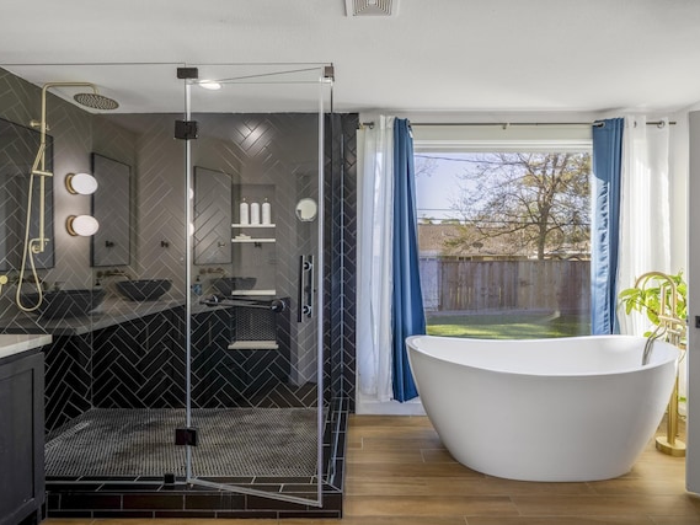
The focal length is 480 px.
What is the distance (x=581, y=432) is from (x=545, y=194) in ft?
6.39

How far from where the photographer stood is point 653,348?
299 cm

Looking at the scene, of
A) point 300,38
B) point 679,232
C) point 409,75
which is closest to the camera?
point 300,38

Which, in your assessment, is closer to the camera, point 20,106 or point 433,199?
point 20,106

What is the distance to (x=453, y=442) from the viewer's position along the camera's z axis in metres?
2.81

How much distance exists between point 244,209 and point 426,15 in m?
1.66

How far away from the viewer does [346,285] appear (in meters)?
3.68

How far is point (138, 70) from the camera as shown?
2.85 meters

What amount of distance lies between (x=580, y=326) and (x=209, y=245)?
2900mm

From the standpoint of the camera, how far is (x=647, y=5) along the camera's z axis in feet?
6.85

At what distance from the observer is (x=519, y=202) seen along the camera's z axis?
150 inches

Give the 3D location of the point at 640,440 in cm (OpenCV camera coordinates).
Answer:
(159, 98, 260)

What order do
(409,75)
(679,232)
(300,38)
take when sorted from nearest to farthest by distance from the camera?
(300,38) → (409,75) → (679,232)

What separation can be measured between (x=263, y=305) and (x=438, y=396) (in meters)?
1.29

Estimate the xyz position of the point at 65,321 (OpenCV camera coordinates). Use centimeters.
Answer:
(-184, 38, 316)

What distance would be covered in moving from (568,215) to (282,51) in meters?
2.53

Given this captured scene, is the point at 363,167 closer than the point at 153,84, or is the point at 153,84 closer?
the point at 153,84

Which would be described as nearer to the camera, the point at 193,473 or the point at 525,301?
the point at 193,473

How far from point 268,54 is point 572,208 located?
2584 mm

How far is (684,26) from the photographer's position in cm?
228

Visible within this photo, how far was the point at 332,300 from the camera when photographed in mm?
3492

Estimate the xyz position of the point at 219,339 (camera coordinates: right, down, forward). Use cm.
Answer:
(-89, 53, 330)

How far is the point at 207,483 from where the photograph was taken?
2.41 meters
